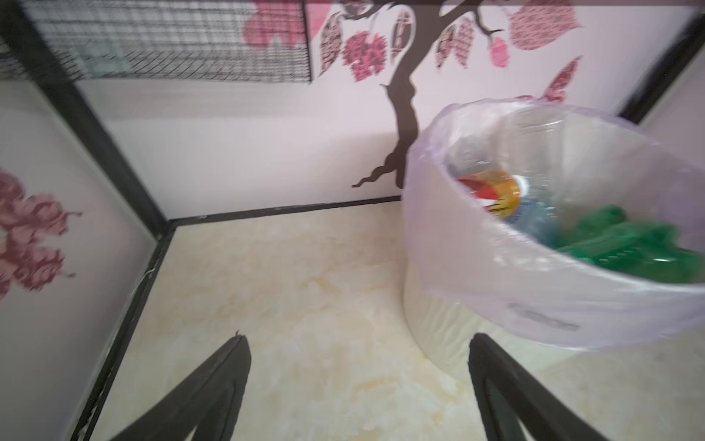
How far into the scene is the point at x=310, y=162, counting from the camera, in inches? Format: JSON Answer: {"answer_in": 22.4}
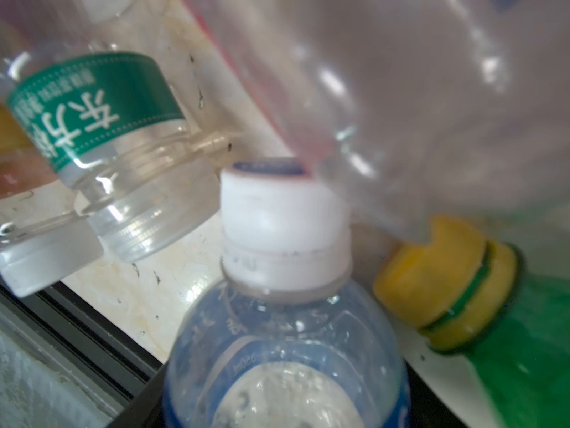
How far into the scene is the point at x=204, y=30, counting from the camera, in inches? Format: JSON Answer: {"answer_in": 3.2}
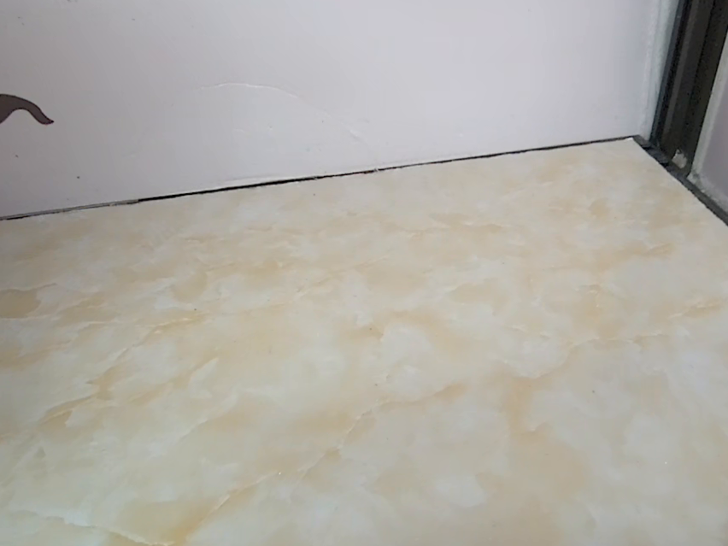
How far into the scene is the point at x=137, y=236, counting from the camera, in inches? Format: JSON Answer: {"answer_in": 15.7}
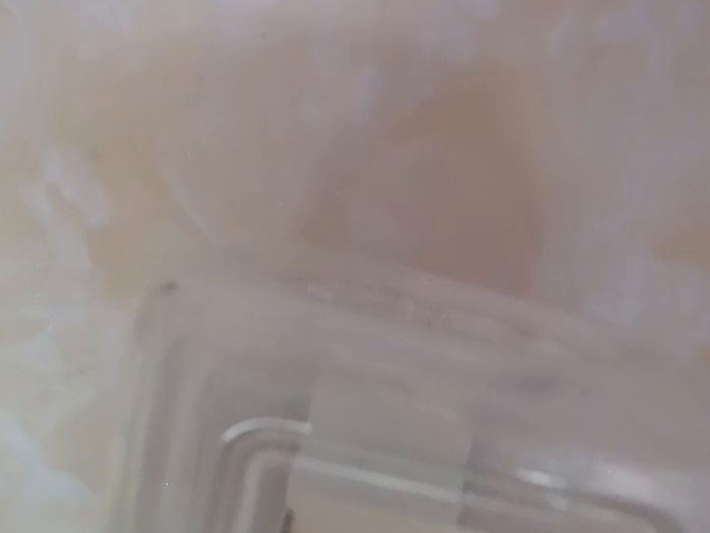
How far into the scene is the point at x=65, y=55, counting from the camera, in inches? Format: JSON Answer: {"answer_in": 4.6}
